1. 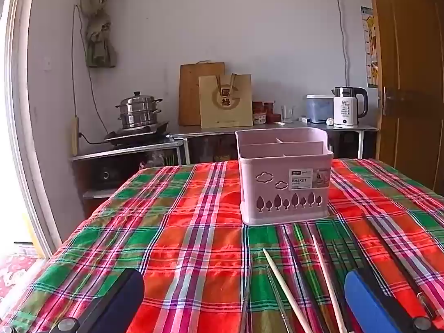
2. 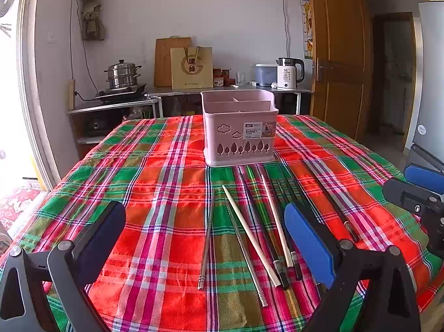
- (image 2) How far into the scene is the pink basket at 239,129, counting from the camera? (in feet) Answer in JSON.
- {"answer_ft": 1.2}
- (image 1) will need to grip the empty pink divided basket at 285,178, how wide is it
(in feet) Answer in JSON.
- {"answer_ft": 0.5}
